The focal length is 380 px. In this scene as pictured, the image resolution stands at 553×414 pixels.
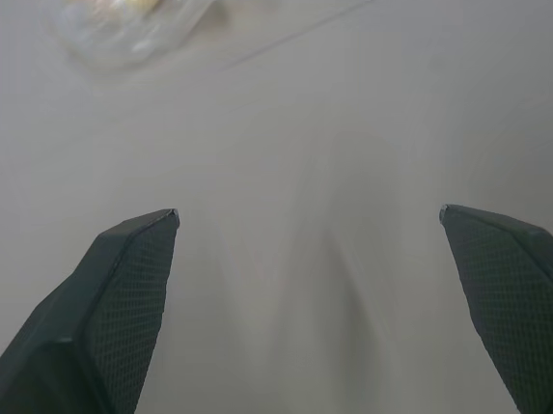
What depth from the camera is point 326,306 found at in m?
0.14

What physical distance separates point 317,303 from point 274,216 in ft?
0.15

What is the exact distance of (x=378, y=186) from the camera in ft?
0.56

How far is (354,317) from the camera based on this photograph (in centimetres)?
13.9

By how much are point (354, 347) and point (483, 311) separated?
0.189 feet

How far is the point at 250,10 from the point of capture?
29.2 cm

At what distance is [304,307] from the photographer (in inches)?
5.79

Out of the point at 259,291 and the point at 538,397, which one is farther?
the point at 259,291

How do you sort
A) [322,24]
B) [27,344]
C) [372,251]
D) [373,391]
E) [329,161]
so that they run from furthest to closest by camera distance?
[322,24] → [329,161] → [372,251] → [373,391] → [27,344]

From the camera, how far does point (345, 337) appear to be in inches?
5.31

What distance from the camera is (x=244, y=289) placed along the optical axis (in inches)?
6.12

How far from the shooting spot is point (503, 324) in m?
0.07

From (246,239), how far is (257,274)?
1.8 cm

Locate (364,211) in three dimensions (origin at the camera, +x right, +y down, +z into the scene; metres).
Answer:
(0.038, 0.002, 0.165)

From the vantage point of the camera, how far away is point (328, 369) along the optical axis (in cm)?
12.8

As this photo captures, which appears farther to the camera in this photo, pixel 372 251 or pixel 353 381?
pixel 372 251

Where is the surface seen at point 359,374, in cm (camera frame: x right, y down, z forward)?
(2.7, 5.4, 12.2)

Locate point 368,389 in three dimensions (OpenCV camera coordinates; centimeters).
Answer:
(2.8, 5.6, 11.5)

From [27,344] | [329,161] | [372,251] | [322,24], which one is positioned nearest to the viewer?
[27,344]

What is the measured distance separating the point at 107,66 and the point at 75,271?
274 mm

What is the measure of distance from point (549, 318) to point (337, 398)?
0.240 feet

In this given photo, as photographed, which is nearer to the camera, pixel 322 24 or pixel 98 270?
pixel 98 270

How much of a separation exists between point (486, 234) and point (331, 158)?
0.368ft
